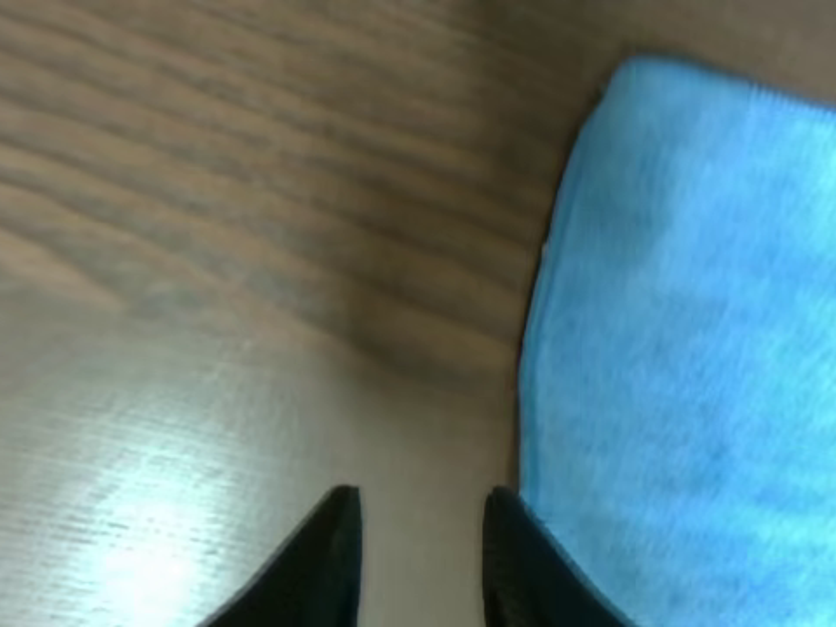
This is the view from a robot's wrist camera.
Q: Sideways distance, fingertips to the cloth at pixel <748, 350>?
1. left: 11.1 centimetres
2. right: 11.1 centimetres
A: 2
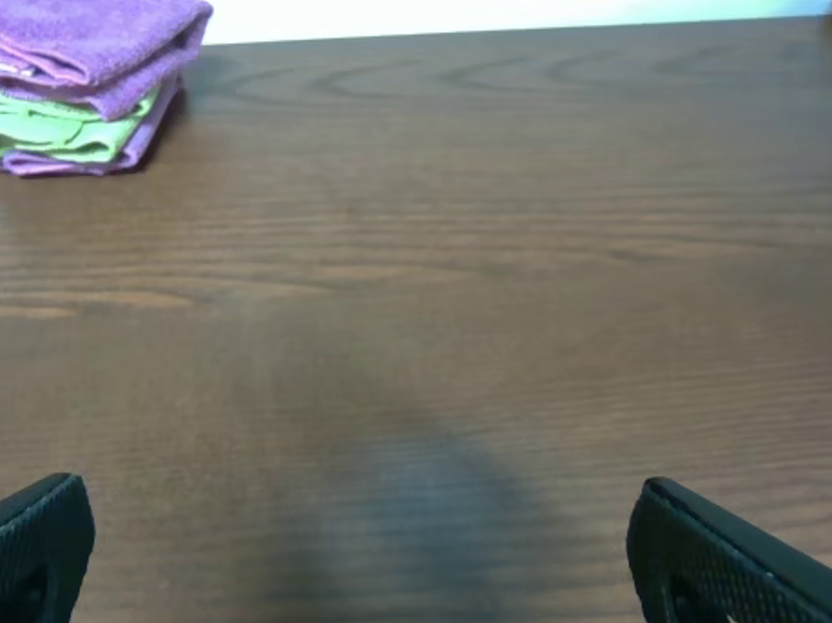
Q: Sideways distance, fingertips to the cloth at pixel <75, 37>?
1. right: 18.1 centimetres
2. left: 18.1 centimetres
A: 2
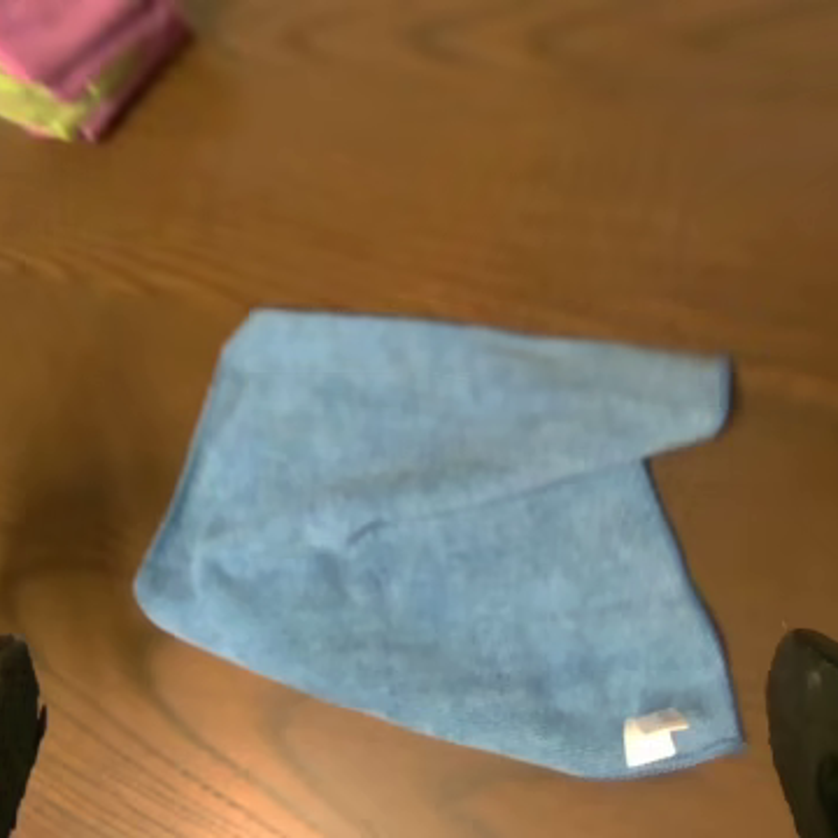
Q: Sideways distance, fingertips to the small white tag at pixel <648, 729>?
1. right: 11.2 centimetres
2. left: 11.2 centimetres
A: 1
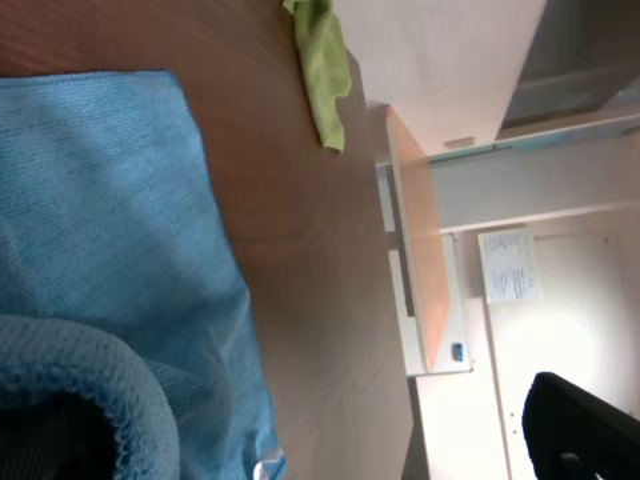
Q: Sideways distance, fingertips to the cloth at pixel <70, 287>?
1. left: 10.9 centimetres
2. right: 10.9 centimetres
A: 1
